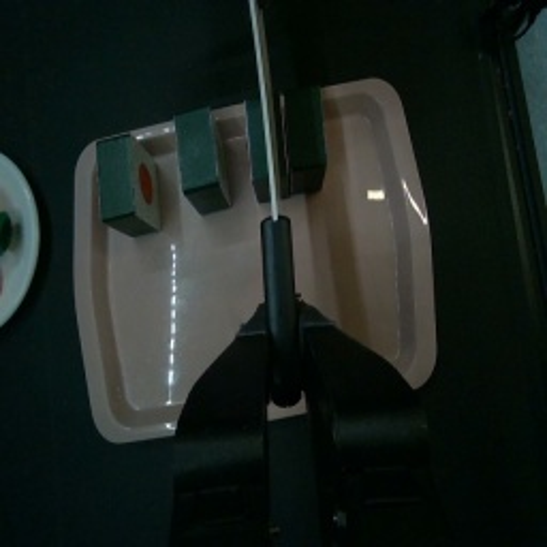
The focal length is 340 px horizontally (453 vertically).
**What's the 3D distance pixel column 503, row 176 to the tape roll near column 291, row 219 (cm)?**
No tape roll visible

**Is distance camera to pixel column 219, row 319 smaller than 30 centimetres? (yes/no)**
Yes

**At what distance from the camera does the pink plastic tray near column 364, row 321 appear (cm)?**
20.8 centimetres

